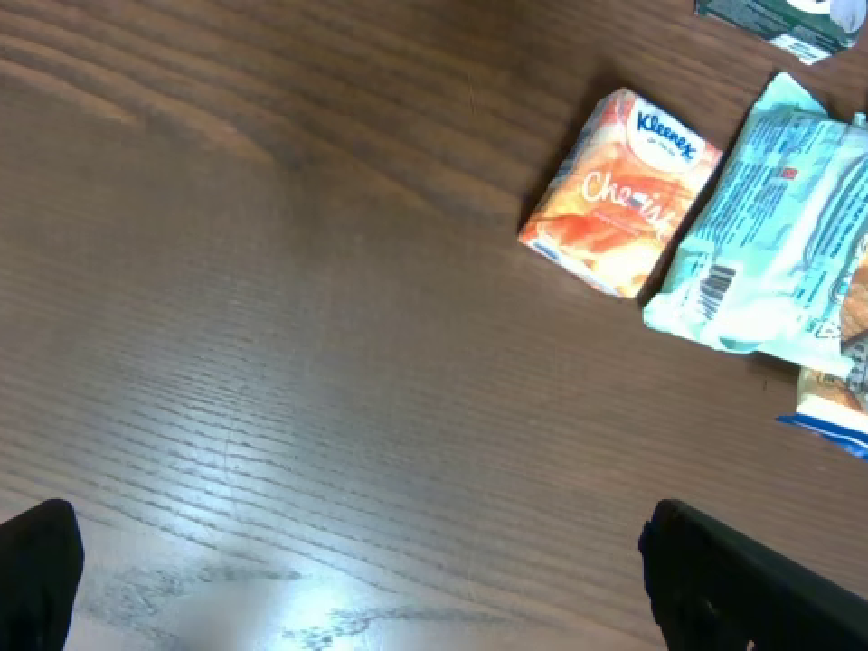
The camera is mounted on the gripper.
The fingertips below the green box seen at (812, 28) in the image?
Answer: yes
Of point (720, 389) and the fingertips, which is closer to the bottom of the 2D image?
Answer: the fingertips
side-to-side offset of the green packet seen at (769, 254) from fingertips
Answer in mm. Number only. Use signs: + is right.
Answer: 171
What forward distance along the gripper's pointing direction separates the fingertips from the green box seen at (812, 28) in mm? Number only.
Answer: 210
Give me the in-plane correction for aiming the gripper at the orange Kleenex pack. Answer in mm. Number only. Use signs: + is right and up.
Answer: 116, 27
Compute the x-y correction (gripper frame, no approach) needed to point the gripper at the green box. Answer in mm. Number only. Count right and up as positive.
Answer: 196, 78
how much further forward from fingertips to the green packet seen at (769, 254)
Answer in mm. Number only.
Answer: 159
